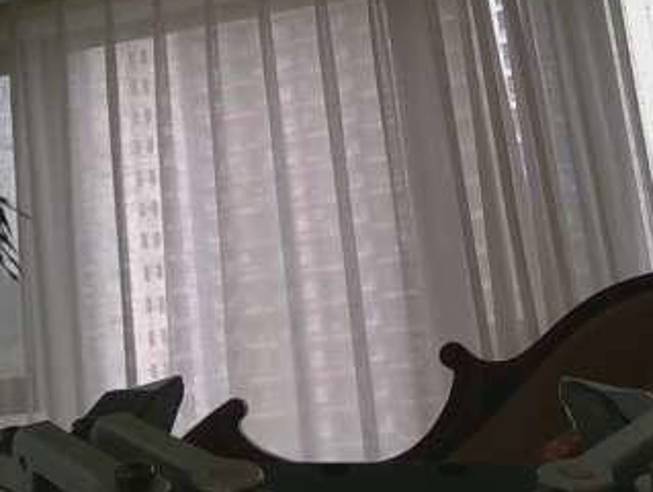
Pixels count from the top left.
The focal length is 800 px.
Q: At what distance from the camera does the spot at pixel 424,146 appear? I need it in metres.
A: The spot at pixel 424,146 sits about 2.53 metres away.
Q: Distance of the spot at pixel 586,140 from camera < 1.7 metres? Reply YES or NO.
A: NO
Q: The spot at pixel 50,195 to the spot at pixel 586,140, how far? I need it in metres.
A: Estimated: 1.79 metres.
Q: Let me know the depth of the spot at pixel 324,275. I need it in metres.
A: That's 2.54 metres.
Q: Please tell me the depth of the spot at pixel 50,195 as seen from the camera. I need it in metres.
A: Roughly 2.78 metres.
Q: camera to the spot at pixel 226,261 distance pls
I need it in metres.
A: Estimated at 2.61 metres.
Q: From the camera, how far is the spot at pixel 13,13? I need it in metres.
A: I'd estimate 2.87 metres.
